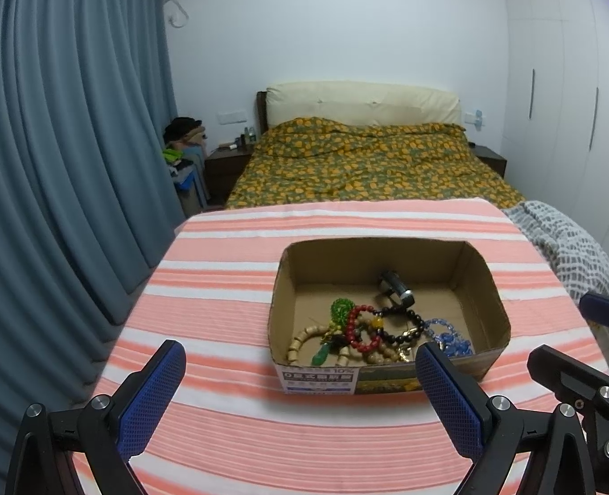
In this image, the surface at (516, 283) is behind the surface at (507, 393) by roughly 158mm.
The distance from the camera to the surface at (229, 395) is 308mm.
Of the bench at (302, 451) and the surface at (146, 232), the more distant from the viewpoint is the surface at (146, 232).
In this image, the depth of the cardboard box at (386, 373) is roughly 260mm.
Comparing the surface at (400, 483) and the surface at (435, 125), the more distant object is the surface at (435, 125).
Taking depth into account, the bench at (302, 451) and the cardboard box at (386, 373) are 132mm apart.
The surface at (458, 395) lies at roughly 69mm from the camera.
